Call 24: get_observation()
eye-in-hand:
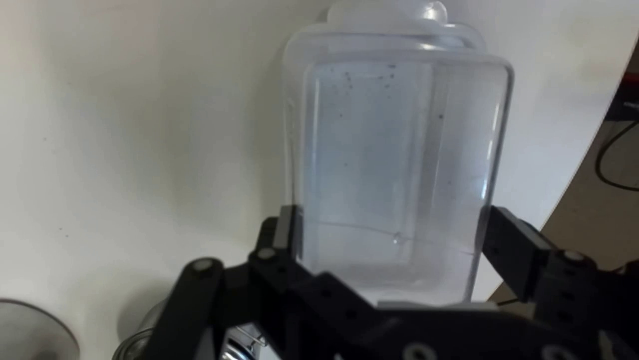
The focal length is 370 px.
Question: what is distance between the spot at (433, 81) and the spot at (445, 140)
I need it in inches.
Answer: Roughly 1.3 inches in a straight line.

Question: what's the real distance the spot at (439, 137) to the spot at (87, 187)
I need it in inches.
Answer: Somewhere around 8.4 inches.

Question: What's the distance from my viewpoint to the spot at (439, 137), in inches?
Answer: The spot at (439, 137) sits about 8.1 inches away.

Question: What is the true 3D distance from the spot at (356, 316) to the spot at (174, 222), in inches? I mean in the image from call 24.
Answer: Roughly 7.2 inches.

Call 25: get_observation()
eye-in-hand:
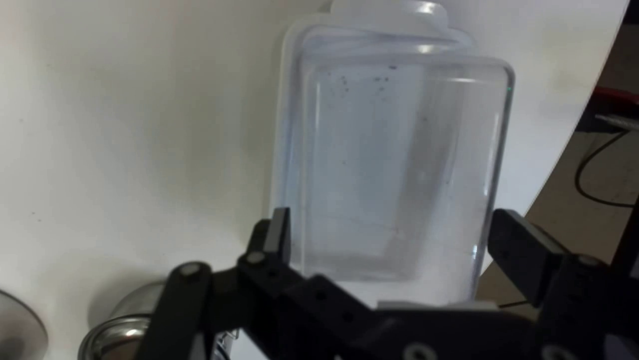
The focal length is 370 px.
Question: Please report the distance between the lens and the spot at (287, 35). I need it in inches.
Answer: About 7.6 inches.

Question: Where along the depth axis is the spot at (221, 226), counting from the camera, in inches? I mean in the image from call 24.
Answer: Close to 9.3 inches.

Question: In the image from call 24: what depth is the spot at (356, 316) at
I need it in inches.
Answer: Its depth is about 3.3 inches.

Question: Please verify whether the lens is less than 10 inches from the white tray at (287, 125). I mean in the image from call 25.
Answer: Yes.

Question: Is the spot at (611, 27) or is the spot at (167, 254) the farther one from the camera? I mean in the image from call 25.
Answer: I think the spot at (167, 254).

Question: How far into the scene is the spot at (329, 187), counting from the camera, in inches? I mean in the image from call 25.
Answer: 9.0 inches, roughly.

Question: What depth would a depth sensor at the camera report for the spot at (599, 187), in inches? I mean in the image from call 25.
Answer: Estimated at 44.1 inches.

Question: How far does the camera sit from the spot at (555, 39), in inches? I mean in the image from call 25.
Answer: Maybe 7.9 inches.

